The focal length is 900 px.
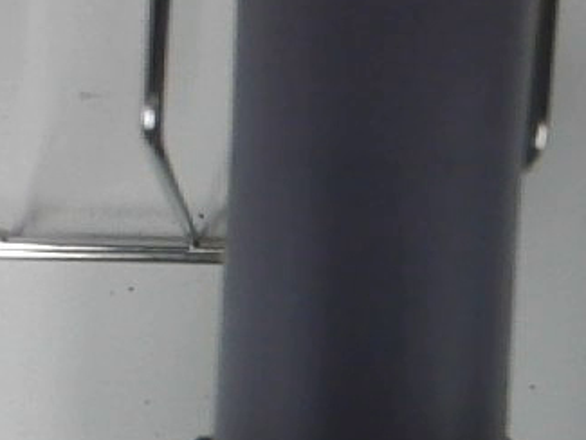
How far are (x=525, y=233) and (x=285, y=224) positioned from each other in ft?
0.414

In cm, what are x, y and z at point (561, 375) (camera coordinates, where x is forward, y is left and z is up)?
(20.5, -6.2, -3.6)

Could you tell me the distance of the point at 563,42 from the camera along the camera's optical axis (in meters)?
0.210

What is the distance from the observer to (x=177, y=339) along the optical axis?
200mm

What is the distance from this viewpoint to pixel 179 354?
0.200 m

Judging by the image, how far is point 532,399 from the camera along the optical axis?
0.204 metres

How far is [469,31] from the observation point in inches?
3.74

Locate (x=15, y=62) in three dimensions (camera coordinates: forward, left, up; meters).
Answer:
(0.201, 0.060, 0.034)

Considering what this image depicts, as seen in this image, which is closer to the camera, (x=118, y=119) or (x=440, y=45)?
(x=440, y=45)

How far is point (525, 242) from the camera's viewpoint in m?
0.206

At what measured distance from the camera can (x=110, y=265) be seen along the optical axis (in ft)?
0.657

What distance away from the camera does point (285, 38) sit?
96 mm

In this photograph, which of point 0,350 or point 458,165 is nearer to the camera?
point 458,165

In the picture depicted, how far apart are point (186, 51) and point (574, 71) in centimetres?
8.9

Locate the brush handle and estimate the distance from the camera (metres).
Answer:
(368, 222), 0.090 metres

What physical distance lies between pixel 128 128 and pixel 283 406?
4.84 inches
